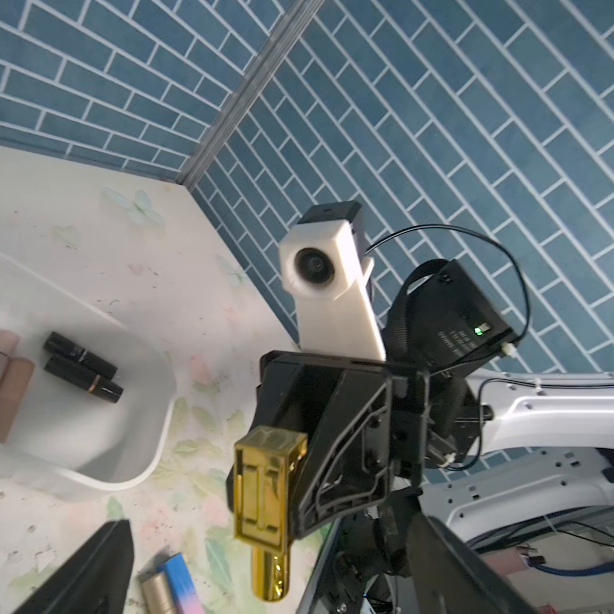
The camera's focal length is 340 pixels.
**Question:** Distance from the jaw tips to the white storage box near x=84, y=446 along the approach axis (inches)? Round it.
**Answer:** roughly 8 inches

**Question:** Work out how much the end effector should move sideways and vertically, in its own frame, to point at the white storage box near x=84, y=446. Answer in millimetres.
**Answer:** 183 millimetres left and 163 millimetres down

